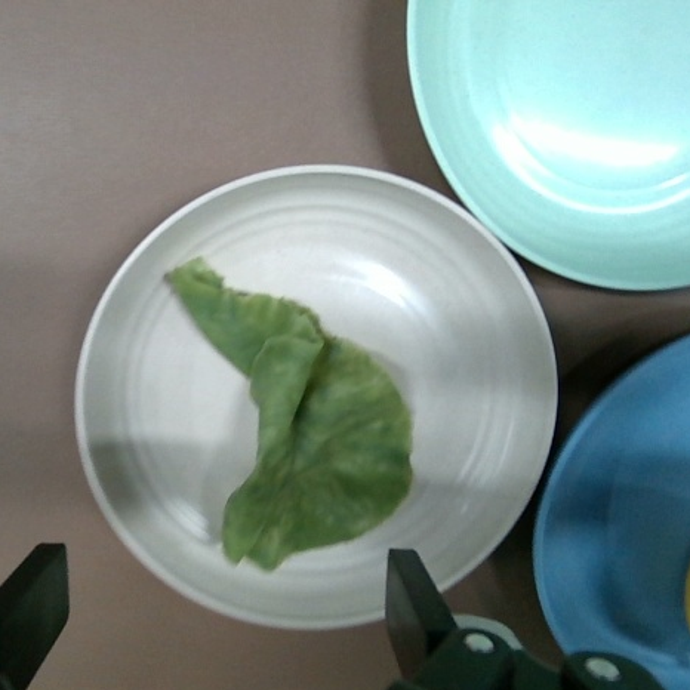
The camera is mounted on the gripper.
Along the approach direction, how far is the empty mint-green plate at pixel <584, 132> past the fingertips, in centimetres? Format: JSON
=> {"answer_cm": 8.0}
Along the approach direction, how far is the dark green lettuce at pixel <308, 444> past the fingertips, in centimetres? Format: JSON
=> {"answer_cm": 8.3}
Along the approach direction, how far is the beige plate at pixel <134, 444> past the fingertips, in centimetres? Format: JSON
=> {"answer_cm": 9.1}
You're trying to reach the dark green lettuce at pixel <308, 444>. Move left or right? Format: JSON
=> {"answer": "right"}
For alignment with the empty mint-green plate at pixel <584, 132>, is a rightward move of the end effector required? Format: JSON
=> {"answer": true}
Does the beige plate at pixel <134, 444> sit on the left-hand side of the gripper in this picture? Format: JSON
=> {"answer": true}
